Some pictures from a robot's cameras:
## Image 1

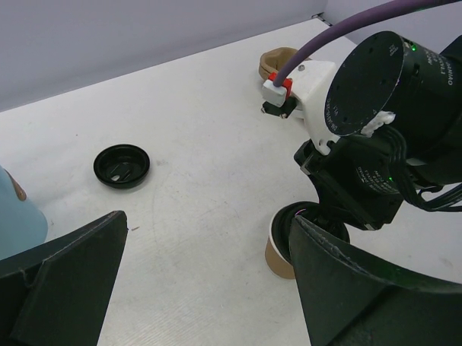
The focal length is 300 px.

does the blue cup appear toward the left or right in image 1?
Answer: left
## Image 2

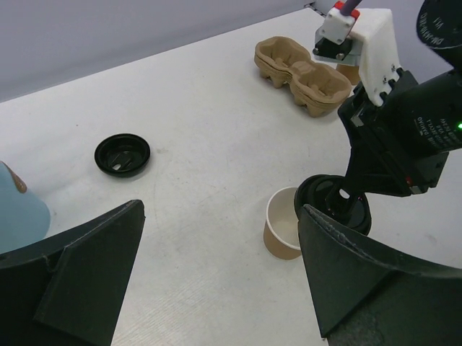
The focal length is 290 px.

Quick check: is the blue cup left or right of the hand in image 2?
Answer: left
